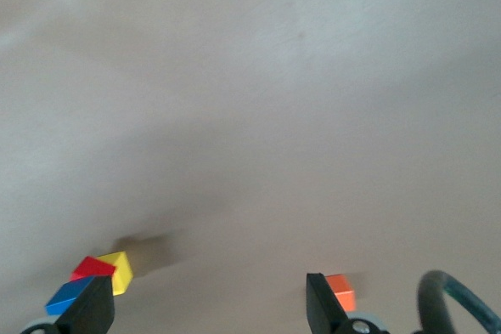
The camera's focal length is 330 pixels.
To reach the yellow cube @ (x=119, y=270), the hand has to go left.
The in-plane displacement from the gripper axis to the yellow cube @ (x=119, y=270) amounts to 163 mm left and 155 mm down.
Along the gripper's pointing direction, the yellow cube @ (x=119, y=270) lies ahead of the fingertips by 337 mm.
